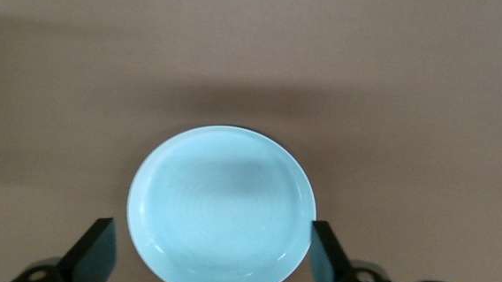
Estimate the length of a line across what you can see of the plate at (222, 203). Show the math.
Actual size ≈ 18.2 cm
Edges: (127, 213), (315, 213)
Size in the image = 315 - 127 = 188 px
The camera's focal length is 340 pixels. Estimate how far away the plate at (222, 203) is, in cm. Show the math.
Distance from the camera = focal length * actual size / size in the image = 340 * 18.2 / 188 = 32.9 cm
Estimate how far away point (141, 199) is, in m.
0.34
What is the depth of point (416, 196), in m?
0.34
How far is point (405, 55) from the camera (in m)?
0.32
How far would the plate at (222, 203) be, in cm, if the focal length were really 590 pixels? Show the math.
Distance from the camera = focal length * actual size / size in the image = 590 * 18.2 / 188 = 57.1 cm
